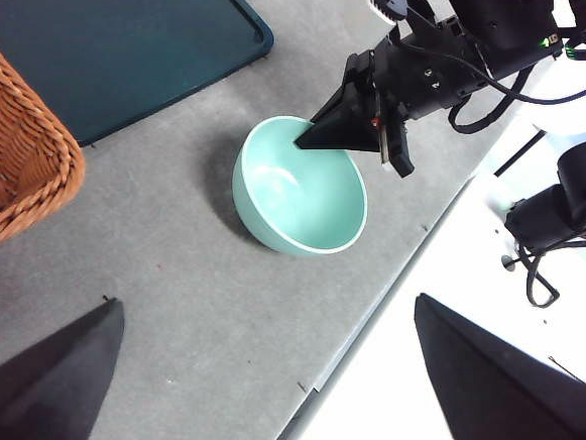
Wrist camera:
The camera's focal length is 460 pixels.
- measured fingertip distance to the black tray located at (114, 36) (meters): 0.37
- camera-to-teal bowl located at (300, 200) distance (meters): 0.42
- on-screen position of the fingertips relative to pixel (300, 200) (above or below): below
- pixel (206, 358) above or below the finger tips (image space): below
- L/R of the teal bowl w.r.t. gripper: right
